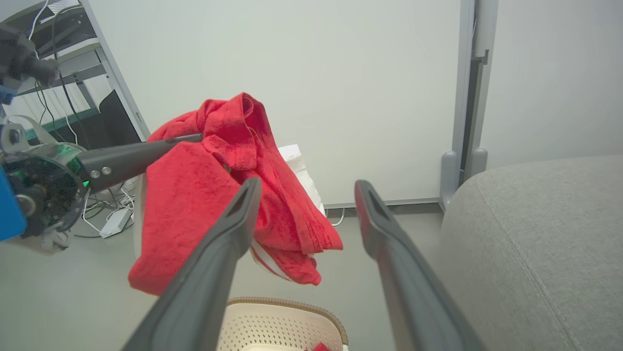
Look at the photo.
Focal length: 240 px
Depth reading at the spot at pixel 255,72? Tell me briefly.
The depth of the spot at pixel 255,72 is 66.0 centimeters.
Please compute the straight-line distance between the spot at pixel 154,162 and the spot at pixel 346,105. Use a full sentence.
Going straight from the spot at pixel 154,162 to the spot at pixel 346,105 covers 58.1 centimeters.
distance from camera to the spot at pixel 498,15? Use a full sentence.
The distance between the lens and the spot at pixel 498,15 is 50.6 centimeters.
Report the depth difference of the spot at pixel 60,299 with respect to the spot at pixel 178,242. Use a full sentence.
Subtracting the depth of the spot at pixel 178,242 from that of the spot at pixel 60,299 gives 65.8 centimeters.
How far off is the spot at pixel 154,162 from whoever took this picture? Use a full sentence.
From where the picture was taken, the spot at pixel 154,162 is about 15.2 centimeters away.
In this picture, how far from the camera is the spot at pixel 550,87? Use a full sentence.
The distance from the camera to the spot at pixel 550,87 is 55.6 centimeters.
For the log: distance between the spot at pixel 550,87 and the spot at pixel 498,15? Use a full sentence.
The vector from the spot at pixel 550,87 to the spot at pixel 498,15 has a length of 22.9 centimeters.
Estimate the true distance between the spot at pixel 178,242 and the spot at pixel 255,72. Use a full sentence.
The vector from the spot at pixel 178,242 to the spot at pixel 255,72 has a length of 61.4 centimeters.
